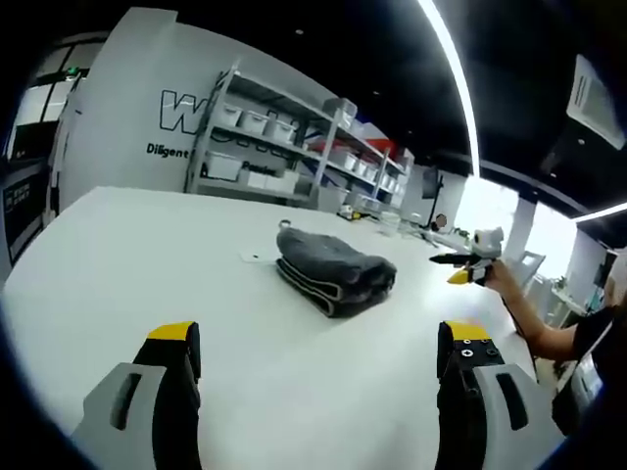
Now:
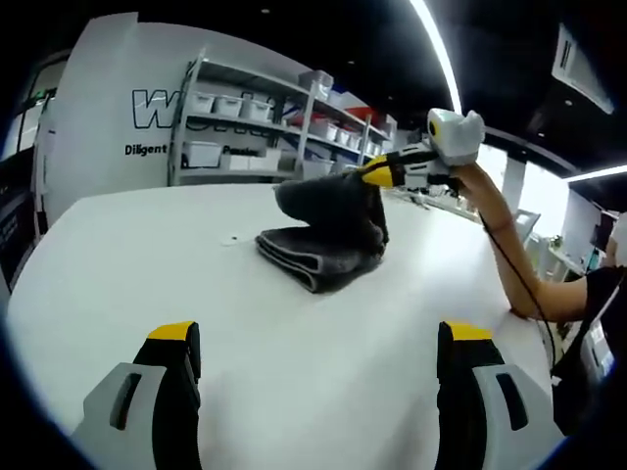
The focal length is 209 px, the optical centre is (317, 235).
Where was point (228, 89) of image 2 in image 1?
[255, 106]
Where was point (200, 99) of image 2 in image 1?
[227, 111]
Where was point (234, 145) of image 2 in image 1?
[254, 162]
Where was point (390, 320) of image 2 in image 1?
[397, 349]
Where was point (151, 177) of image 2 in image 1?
[169, 180]
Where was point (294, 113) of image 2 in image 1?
[316, 138]
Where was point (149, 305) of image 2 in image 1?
[170, 309]
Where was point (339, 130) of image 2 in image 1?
[357, 160]
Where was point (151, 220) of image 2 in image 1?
[171, 225]
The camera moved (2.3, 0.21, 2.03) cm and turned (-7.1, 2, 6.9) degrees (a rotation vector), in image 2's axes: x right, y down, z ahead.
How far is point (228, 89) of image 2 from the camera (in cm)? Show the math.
Match in image 1: (255, 106)
Lens distortion: too large to triangulate
Depth by eye ≈ 198.9 cm
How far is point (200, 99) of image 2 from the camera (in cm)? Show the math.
Match in image 1: (227, 111)
Lens distortion: too large to triangulate
Depth by eye ≈ 147.2 cm
